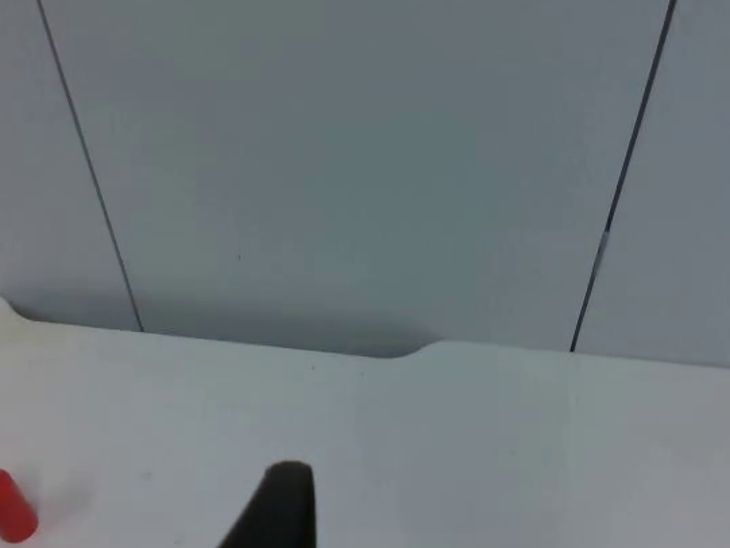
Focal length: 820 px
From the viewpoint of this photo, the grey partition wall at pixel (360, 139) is 60 centimeters away.
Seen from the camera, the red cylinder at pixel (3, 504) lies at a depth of 58 centimeters.
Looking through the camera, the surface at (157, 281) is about 75 centimeters away.
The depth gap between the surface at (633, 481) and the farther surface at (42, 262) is 10 centimeters.
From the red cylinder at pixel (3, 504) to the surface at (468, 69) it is 44 centimeters.
